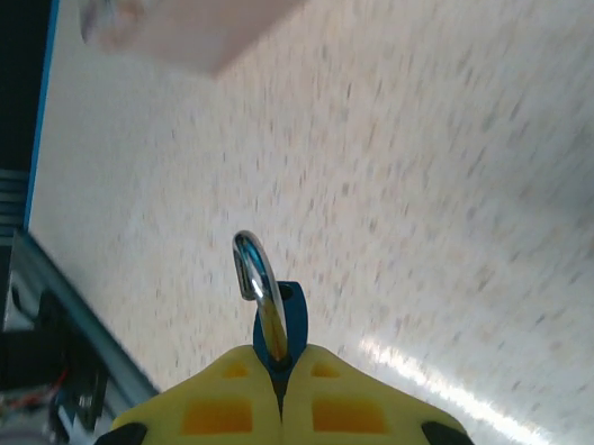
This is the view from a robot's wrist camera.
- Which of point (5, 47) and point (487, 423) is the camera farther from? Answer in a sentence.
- In terms of distance to the camera, between point (5, 47) and point (487, 423) the larger belongs to point (5, 47).
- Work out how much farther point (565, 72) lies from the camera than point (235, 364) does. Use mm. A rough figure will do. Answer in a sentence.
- Compared with point (235, 364), point (565, 72) is farther from the lens by 67 millimetres.
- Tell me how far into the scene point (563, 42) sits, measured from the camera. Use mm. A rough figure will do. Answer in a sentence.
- From where the picture was taken, point (563, 42) is about 151 millimetres away.
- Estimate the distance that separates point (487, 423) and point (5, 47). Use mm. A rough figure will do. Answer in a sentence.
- As the crow flies, point (487, 423) to point (5, 47) is 748 millimetres.
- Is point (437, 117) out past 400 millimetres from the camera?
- No.
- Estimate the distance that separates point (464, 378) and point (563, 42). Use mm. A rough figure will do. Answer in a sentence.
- From point (464, 378) to point (563, 42) it is 126 millimetres.
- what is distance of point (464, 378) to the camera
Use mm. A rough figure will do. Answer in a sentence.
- The depth of point (464, 378) is 172 millimetres.
